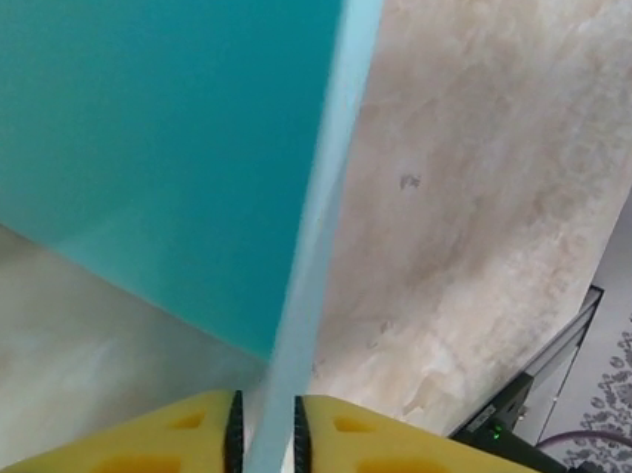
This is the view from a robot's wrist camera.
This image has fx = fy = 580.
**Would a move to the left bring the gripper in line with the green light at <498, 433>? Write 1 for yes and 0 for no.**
0

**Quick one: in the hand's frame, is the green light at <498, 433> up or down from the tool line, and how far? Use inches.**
The up/down move of the end effector in its own frame that lines it up with the green light at <498, 433> is 10.8 in down.

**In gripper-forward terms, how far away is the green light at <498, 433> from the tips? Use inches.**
Ignoring sideways offset, the green light at <498, 433> is ahead of the fingertips along the gripper's axis by 9.9 in.

